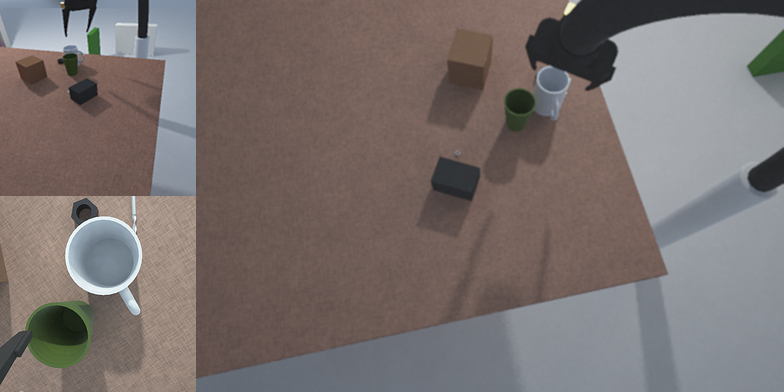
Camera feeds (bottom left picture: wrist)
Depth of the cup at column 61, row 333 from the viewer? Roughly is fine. ~26 cm
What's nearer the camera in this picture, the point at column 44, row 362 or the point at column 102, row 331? The point at column 44, row 362
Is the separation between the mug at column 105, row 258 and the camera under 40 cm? Yes
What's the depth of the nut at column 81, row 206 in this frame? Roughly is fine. ~25 cm
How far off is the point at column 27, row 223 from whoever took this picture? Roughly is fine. ~27 cm
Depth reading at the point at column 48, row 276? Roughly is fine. ~28 cm
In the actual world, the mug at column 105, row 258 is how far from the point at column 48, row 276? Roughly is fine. ~9 cm
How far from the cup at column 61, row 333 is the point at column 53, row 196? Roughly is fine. ~19 cm
